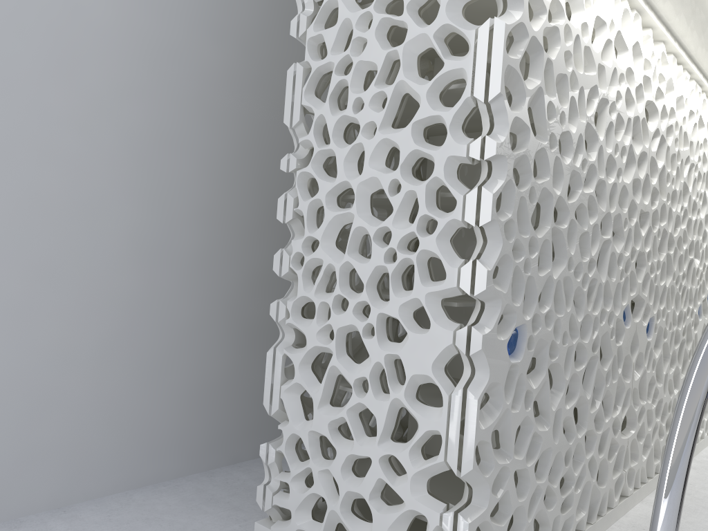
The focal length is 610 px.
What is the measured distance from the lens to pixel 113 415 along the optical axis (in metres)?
3.69

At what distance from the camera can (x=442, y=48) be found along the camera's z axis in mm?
2628

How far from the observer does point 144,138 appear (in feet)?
12.3

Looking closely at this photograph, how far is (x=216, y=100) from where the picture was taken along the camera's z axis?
13.5ft

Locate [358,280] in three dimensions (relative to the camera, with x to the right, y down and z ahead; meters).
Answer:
(0.03, 0.09, 3.74)

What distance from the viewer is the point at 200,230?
4.08 metres

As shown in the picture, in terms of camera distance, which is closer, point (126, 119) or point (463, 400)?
point (463, 400)

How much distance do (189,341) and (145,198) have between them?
3.23 ft

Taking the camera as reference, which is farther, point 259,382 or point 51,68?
point 259,382

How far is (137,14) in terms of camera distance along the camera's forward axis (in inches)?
144

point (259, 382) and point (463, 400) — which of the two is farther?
point (259, 382)

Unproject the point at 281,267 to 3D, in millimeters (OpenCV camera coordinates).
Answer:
(-391, 9, 3288)

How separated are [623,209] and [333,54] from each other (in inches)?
77.8

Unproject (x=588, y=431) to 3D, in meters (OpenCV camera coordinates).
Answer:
(1.32, 0.93, 3.46)

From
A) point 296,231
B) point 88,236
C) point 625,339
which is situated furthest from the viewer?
point 625,339

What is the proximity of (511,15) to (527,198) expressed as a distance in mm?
756

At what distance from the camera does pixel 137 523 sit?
335cm

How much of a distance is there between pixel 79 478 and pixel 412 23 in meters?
3.07

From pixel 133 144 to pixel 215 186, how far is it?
0.64 meters

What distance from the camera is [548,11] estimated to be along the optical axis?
2710mm

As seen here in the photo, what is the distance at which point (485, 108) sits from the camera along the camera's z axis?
2494 millimetres

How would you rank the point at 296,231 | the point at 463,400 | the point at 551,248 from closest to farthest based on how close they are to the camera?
the point at 463,400 < the point at 551,248 < the point at 296,231

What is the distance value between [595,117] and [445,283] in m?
1.62
